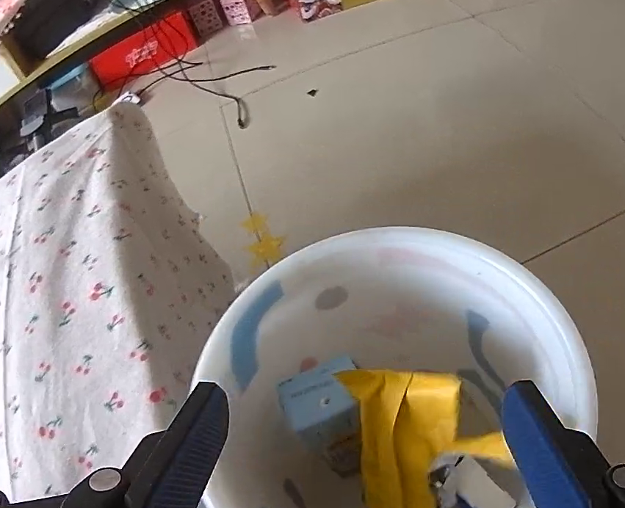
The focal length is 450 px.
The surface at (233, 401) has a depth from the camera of 22.2cm.
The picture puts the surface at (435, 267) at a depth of 24.2cm.
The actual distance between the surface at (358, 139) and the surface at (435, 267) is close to 52.5cm.
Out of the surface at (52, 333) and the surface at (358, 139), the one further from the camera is the surface at (358, 139).
